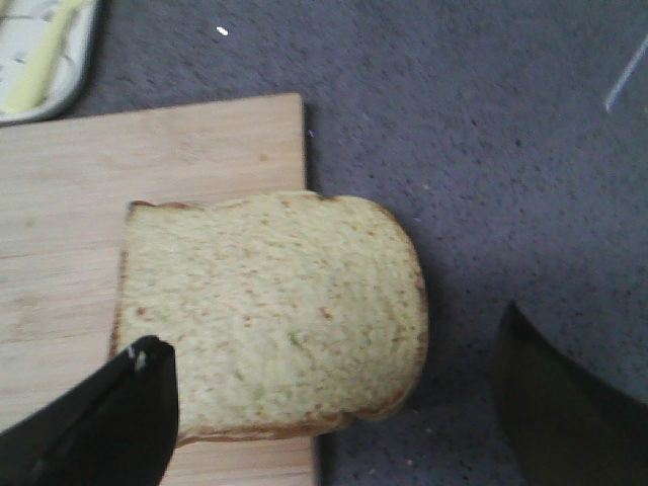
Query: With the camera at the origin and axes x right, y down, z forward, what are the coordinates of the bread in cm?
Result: (-1.7, 3.0, 23.1)
